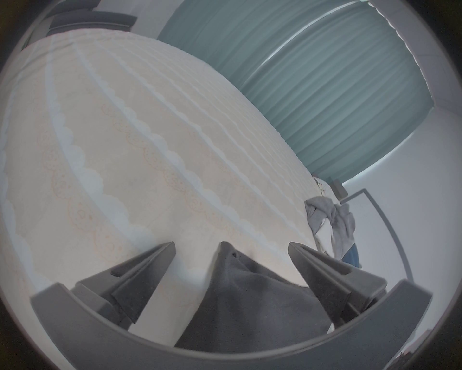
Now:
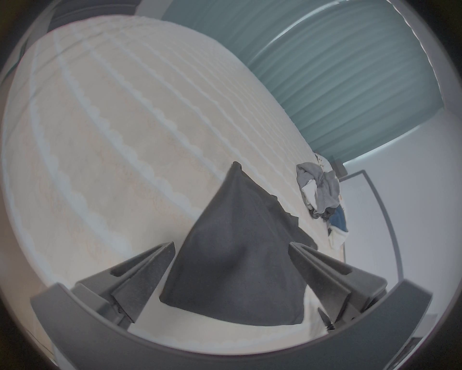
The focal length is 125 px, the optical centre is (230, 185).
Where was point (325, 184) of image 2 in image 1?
[340, 223]
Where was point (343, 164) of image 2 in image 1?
[342, 184]
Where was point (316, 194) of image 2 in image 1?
[333, 240]
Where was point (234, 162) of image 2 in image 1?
[227, 243]
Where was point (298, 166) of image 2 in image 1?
[307, 203]
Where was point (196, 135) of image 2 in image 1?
[144, 200]
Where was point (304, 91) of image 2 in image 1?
[298, 113]
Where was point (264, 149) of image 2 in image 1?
[270, 193]
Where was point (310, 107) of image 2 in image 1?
[305, 129]
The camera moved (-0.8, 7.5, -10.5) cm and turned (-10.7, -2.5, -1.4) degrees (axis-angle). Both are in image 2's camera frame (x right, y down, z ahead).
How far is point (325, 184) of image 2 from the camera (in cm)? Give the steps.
Match in image 1: (340, 223)
Lens distortion: too large to triangulate
Depth ≈ 41.5 cm
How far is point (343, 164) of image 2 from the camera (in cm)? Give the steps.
Match in image 1: (342, 184)
Lens distortion: too large to triangulate
Depth ≈ 131.1 cm
